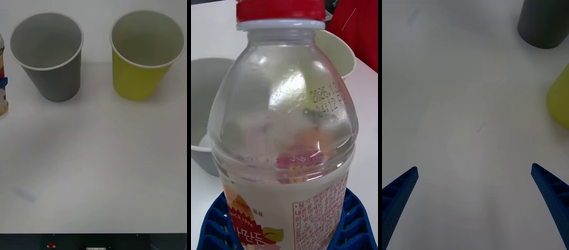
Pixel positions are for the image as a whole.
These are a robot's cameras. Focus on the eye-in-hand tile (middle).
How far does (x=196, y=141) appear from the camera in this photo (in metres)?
0.474

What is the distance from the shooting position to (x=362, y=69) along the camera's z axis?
0.832 m

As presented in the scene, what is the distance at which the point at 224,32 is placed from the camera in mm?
763

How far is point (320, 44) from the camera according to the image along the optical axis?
513mm

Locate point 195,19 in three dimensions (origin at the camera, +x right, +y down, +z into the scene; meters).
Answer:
(-0.387, -0.460, 0.775)

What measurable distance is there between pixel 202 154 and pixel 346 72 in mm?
388

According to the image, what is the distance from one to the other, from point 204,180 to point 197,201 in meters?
0.050

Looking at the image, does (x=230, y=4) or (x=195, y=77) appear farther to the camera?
(x=230, y=4)

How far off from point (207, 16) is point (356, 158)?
2.865ft

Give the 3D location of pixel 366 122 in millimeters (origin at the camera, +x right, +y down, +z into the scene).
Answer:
(310, -10, 650)

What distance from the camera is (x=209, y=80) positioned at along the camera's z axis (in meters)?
0.375

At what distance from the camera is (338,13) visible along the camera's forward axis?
927 millimetres

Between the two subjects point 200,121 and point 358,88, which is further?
point 358,88

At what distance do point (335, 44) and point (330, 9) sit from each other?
2.692 meters

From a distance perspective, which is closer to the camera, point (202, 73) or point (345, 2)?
point (202, 73)

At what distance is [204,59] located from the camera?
341 mm

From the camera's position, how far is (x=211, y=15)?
81.2 centimetres
